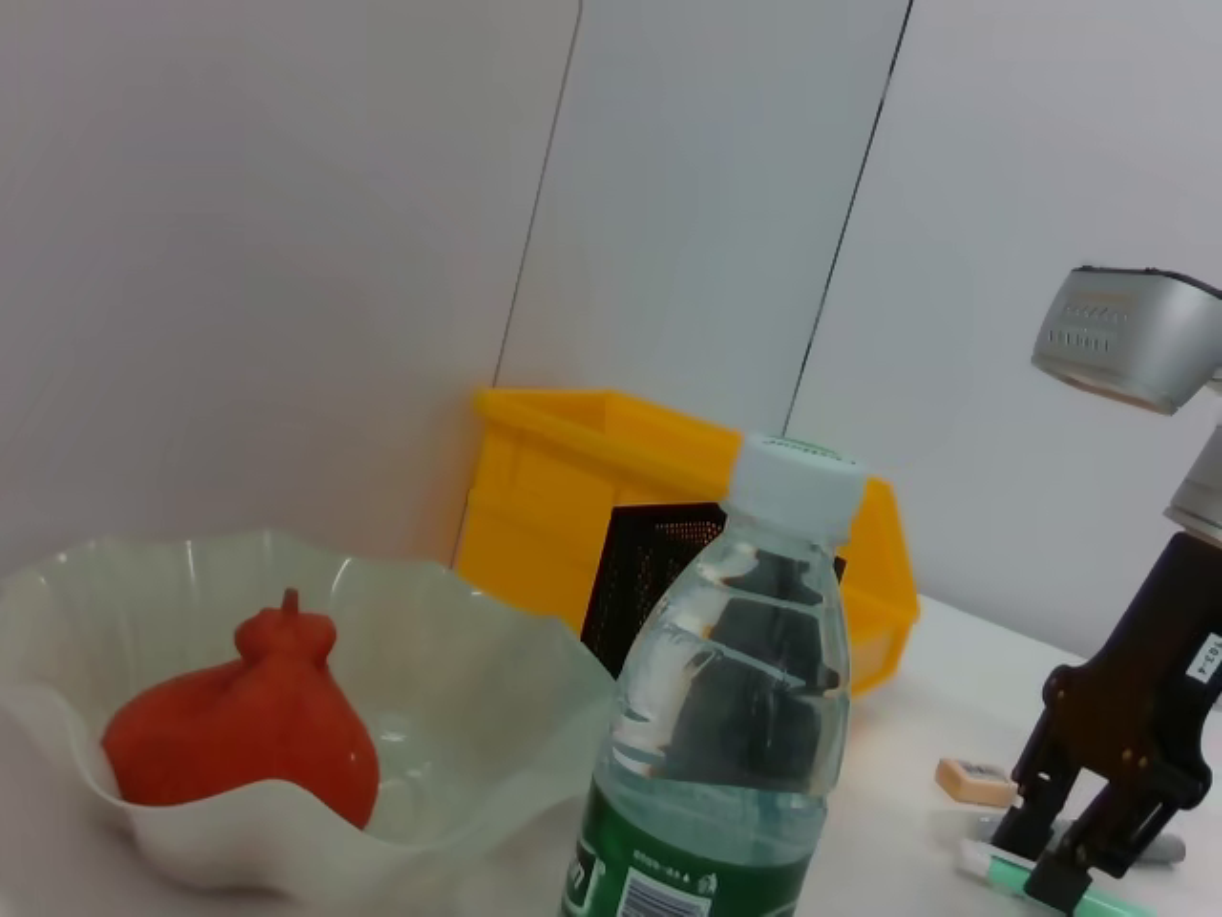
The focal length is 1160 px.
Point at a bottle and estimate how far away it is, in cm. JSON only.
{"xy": [722, 746], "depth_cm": 27.2}
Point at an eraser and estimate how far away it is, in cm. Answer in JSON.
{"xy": [978, 784], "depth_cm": 54.5}
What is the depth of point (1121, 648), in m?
0.45
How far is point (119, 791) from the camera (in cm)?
33.7
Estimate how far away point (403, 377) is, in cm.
57.4
